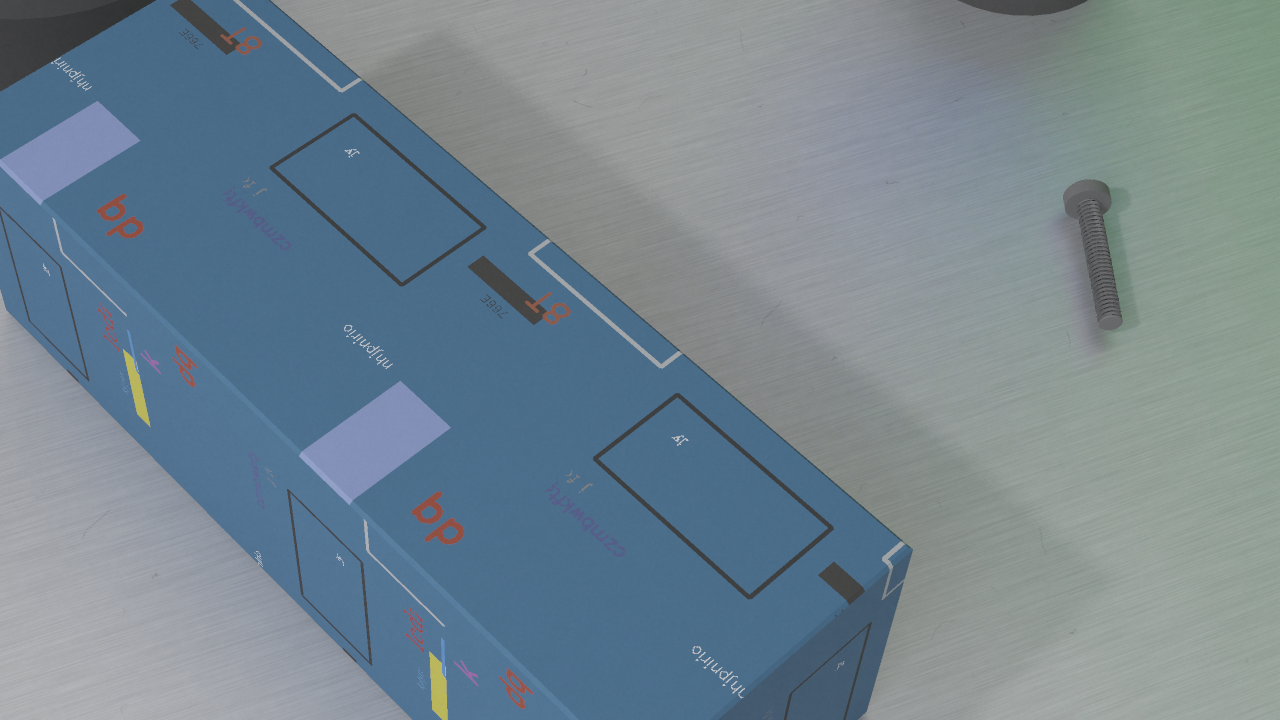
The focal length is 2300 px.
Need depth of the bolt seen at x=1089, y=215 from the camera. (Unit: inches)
22 inches

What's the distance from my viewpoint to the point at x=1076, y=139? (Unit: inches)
23 inches

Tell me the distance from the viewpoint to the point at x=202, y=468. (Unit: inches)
19 inches

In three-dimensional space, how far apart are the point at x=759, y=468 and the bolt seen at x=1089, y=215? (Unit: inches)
6 inches

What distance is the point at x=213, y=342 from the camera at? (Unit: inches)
18 inches

